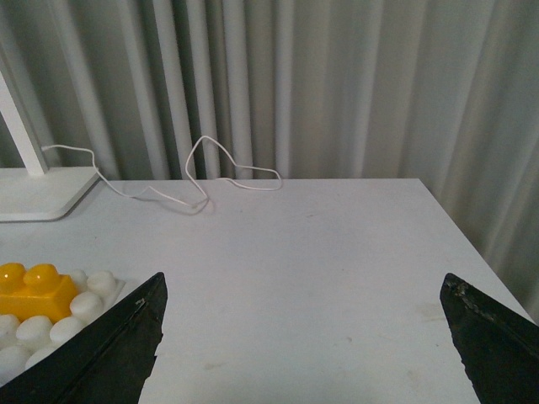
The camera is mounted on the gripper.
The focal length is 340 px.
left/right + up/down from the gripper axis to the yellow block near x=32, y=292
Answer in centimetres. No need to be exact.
Go 22 cm left and 15 cm down.
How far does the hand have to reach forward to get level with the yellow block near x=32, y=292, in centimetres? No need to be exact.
14 cm.
